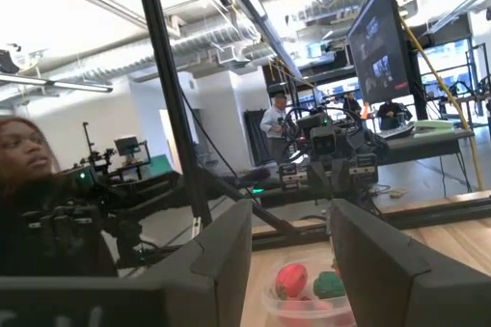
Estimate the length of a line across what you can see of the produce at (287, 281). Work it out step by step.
Physical size ≈ 4.9 cm
Endpoints: (276, 281), (307, 281)
Size in the image = 307 - 276 = 31 px
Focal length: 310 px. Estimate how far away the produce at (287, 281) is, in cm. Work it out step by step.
Distance = focal length · physical size / size in the image = 310 · 4.9 / 31 = 49.0 cm
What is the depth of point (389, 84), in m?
1.002
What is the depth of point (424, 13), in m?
4.248
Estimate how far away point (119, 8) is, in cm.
340.4
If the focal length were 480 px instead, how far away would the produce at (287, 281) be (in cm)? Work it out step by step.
Distance = focal length · physical size / size in the image = 480 · 4.9 / 31 = 75.9 cm
